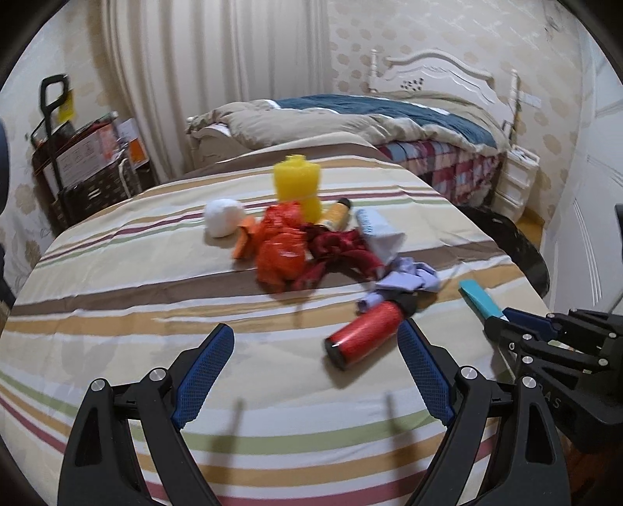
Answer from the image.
farther target (the red bottle at (366, 335), the white ball at (224, 216)): the white ball
camera distance the spot at (161, 97) minus the spot at (449, 156): 42.1 cm
measured depth of the spot at (355, 183): 33.5 cm
the spot at (414, 109)/the spot at (320, 72) farther from lens: the spot at (320, 72)
the spot at (157, 351) depth (from camera): 14.5 cm
camera range to the spot at (427, 190): 32.1 cm
straight-line distance the white ball at (224, 216) to the red bottle at (366, 335): 17.5 cm
